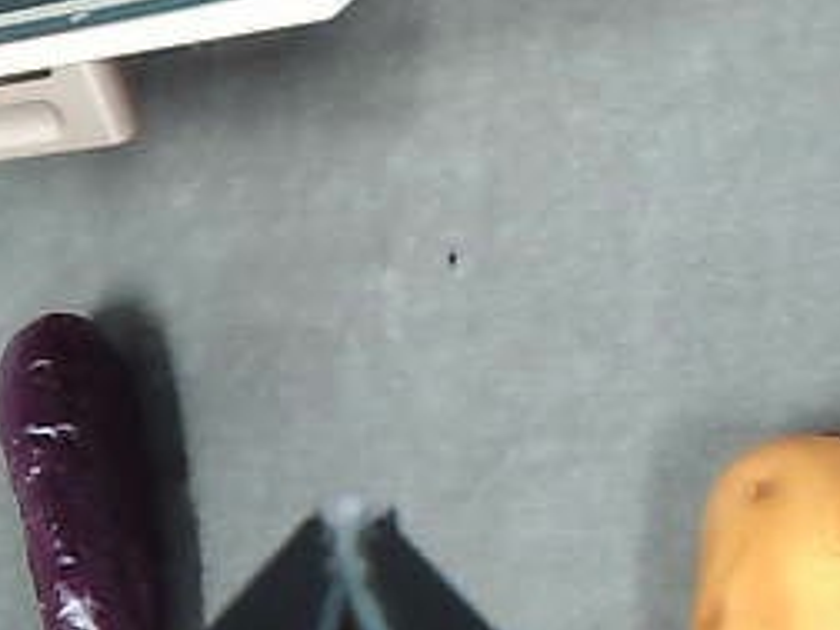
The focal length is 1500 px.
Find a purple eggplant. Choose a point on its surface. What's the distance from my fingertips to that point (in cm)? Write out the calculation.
Where the fingertips would meet: pixel (358, 549), depth ≈ 13.4 cm
Purple eggplant: pixel (61, 388), depth ≈ 49.7 cm
Ahead = object depth - fingertip depth = 49.7 - 13.4 = 36.3 cm
Right of the fingertips ≈ -9.9 cm
Down from the fingertips ≈ 1.7 cm
Total distance = sqrt(ahead^2 + right^2 + down^2) = sqrt(36.3^2 + (-9.9)^2 + 1.7^2) = 37.7 cm
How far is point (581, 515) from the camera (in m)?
0.42
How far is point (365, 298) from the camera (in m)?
0.48
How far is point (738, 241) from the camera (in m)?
0.43
